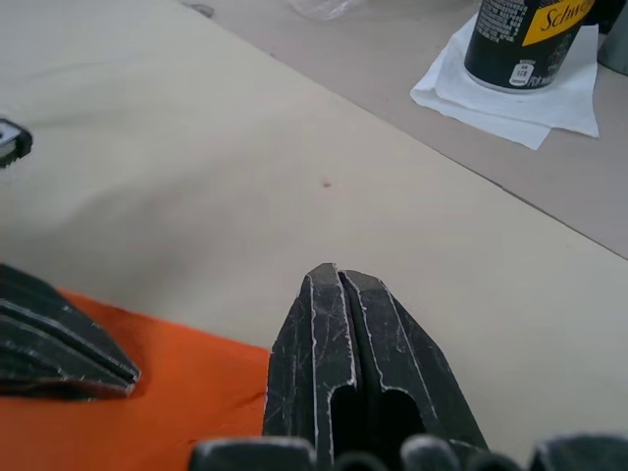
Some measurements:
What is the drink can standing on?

The can is standing on a white napkin.

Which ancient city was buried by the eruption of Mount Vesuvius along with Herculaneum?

Pompeii was buried along with Herculaneum in 79 AD.

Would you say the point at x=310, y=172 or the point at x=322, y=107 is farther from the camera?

The point at x=322, y=107.

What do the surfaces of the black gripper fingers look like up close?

They have ridges and grooves with worn, pale edges and scratches.

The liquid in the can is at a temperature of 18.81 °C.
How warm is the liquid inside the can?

18.81 °C

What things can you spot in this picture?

A dark can, white napkin, orange material, black gripper fingers and a pale tabletop

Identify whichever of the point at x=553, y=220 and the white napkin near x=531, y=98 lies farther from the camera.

The white napkin near x=531, y=98.

